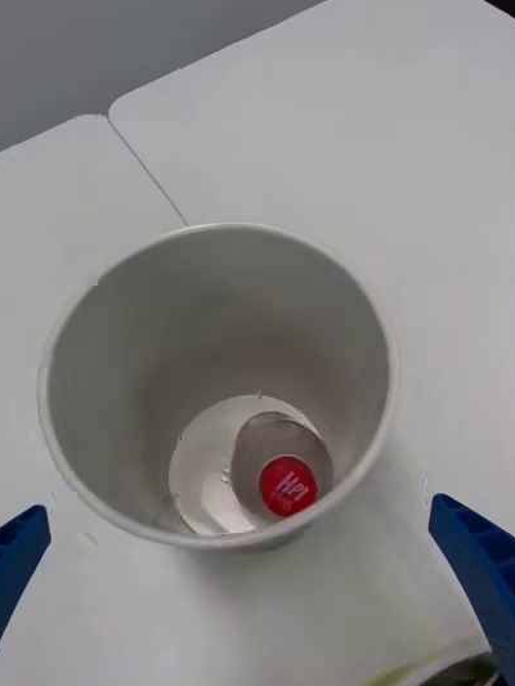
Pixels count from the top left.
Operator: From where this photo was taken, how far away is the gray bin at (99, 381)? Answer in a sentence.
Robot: I'd say 35cm.
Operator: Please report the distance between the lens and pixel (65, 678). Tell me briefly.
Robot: Roughly 40cm.
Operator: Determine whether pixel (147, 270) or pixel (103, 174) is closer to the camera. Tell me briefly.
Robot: Should be pixel (147, 270).
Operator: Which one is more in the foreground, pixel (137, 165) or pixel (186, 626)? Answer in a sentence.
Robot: I'd say pixel (186, 626).
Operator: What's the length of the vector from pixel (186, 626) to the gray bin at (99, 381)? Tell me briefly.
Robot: About 23cm.
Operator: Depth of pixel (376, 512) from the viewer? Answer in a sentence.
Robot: The depth is 46cm.
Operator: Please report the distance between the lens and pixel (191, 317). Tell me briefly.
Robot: 40cm or so.
